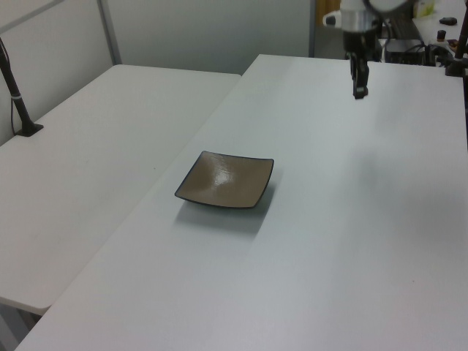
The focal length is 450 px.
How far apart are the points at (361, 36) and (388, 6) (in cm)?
16.1
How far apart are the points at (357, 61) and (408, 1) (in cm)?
21.0
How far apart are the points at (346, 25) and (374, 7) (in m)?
0.13
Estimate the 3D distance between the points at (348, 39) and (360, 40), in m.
0.03
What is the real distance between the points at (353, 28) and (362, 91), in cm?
16.4
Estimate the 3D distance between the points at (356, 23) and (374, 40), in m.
0.07
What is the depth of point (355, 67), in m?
1.10
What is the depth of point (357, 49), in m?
1.06
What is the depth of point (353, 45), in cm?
105.9
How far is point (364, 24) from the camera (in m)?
1.02
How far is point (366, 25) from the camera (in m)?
1.02
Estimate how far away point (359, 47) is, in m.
1.06
